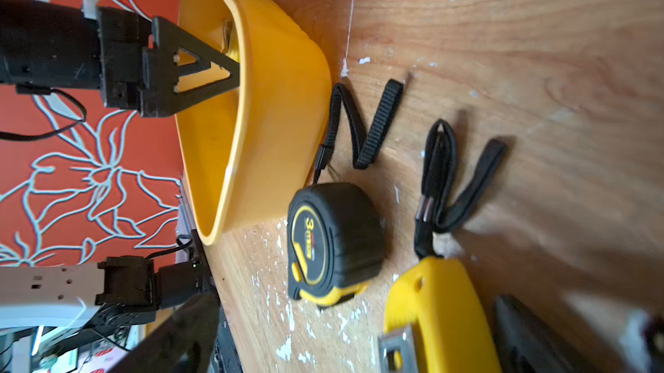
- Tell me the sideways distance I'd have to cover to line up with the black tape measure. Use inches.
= left 0.4
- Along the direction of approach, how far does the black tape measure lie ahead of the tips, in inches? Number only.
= 1.5
